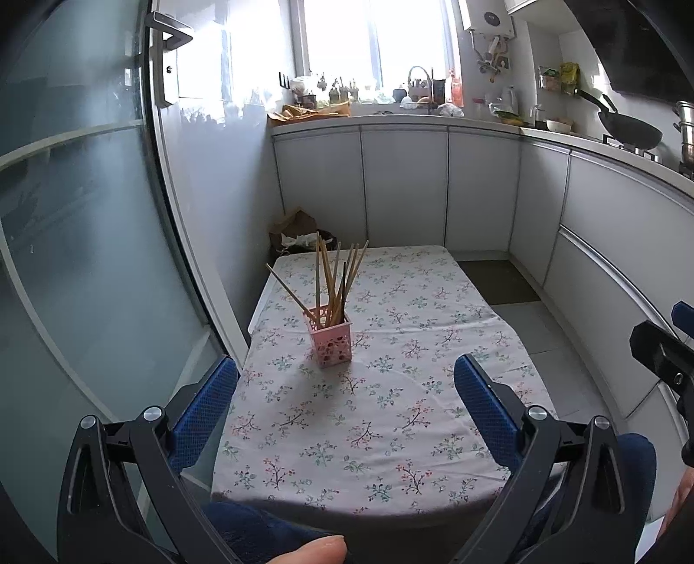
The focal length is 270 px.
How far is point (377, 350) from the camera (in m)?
0.54
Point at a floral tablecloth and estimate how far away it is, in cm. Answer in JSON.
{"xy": [391, 391], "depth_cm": 45.1}
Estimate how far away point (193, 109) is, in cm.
48.1
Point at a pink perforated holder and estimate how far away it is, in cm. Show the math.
Location: (331, 337)
Edge pixels: (312, 341), (350, 331)
Size in the image = √((350 − 312)² + (341 − 331)²) = 39 px
True size ≈ 7.0 cm
Distance = focal length × true size / size in the image = 270 × 7.0 / 39 = 48.5 cm
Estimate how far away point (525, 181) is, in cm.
102.9
